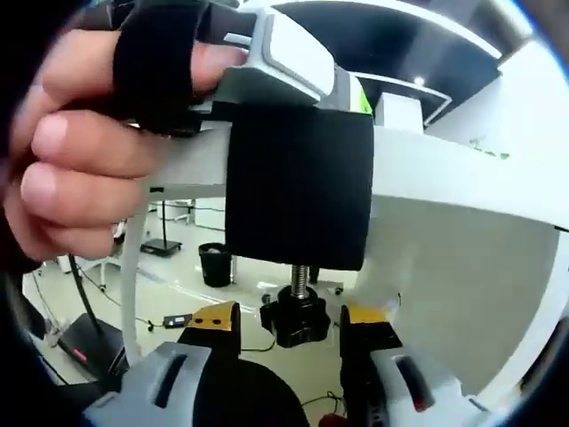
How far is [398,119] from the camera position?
2546 millimetres

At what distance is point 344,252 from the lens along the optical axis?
0.197ft

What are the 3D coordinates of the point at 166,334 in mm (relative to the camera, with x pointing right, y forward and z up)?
(-661, 661, -635)

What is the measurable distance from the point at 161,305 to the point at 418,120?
416.1cm

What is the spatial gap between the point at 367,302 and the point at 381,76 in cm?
321.9

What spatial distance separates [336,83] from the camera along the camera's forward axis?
0.211ft

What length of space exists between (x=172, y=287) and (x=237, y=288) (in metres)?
0.540

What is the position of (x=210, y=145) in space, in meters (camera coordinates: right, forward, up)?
(-0.033, 0.066, 0.027)

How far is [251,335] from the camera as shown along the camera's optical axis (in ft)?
2.700

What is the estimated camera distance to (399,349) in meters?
0.051

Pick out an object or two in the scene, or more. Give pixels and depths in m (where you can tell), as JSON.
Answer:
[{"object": "white desk", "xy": [462, 177]}, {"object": "black clamp fixture", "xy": [298, 191], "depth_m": 0.060}, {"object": "black lobed knob", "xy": [300, 322], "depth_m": 0.085}, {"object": "black waste bin", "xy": [216, 264], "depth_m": 1.307}]

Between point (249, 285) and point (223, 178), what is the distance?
148.9 cm

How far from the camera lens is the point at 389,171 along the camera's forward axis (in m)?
0.056

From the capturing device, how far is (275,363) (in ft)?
2.104

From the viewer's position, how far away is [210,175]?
6.7 centimetres

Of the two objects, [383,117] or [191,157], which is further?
[383,117]

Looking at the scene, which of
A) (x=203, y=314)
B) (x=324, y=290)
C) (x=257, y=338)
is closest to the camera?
(x=203, y=314)

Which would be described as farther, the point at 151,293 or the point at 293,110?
the point at 151,293
